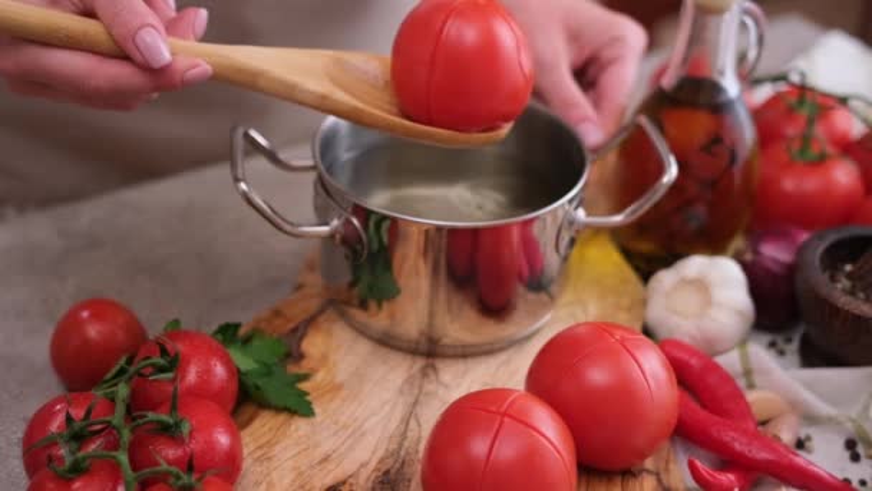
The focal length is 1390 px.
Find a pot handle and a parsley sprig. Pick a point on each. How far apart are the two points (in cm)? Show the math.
Pot handle: pixel (266, 207), depth ~ 67.0 cm
Parsley sprig: pixel (264, 369), depth ~ 66.8 cm
Offset in the image plane ~ 7.8 cm
Depth offset = 67.0 - 66.8 = 0.2 cm
Distance = sqrt(offset in the image plane**2 + depth offset**2) = sqrt(7.8**2 + 0.2**2) = 7.8 cm
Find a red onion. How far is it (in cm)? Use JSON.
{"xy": [773, 274], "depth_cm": 74.1}
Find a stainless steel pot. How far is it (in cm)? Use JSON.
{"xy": [446, 228], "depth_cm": 64.6}
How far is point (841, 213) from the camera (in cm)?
80.0
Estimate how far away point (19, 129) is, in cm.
84.5
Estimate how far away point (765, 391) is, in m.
0.705
